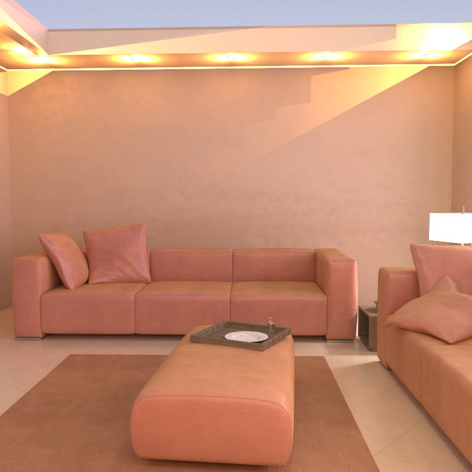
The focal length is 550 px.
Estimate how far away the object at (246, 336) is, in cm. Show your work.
Edges: (224, 336), (268, 336)
Actual size: about 24.3 cm
Size in the image = 268 - 224 = 44 px
Depth = focal length * actual size / size in the image = 550 * 24.3 / 44 = 303.8 cm
